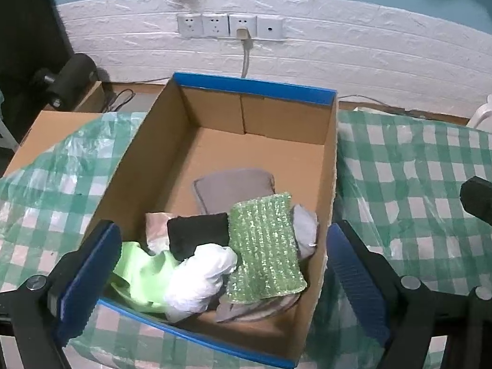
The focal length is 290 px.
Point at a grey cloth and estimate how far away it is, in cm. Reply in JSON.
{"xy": [217, 191], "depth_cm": 37.5}
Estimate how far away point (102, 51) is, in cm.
104.2
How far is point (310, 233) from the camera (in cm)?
26.4
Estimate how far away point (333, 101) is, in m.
0.346
